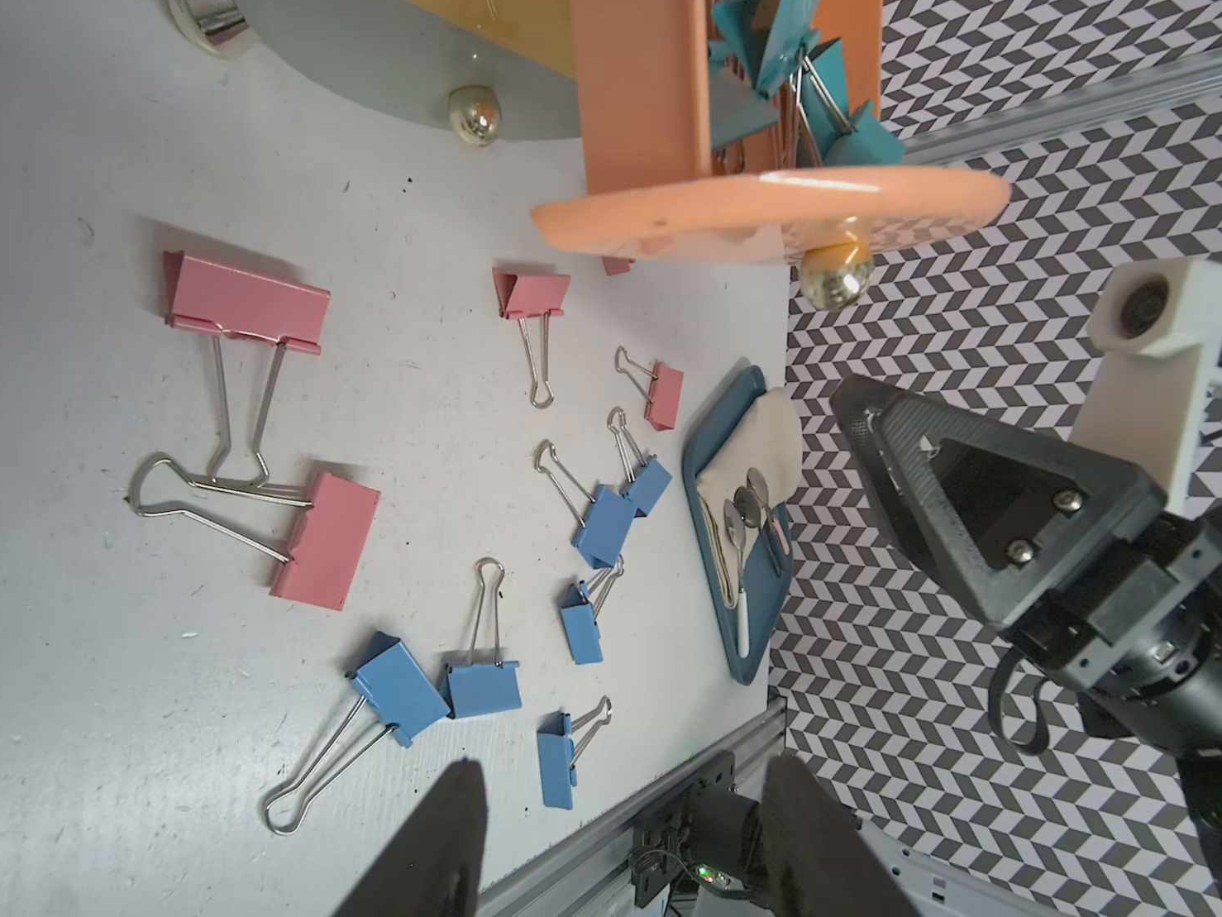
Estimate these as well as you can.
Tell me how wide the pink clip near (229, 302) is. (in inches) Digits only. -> 1.0
